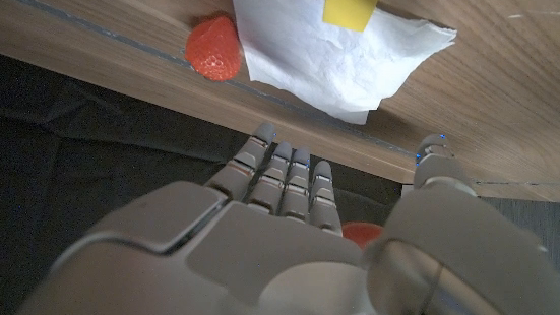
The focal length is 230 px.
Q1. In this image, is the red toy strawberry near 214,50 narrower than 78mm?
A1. Yes.

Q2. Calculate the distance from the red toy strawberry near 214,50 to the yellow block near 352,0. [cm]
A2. They're about 11.6cm apart.

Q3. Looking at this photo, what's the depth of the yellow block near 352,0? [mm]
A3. The yellow block near 352,0 sits about 113mm away.

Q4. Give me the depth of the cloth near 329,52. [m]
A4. Around 0.188m.

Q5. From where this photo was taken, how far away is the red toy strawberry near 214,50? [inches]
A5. 7.0in from the camera.

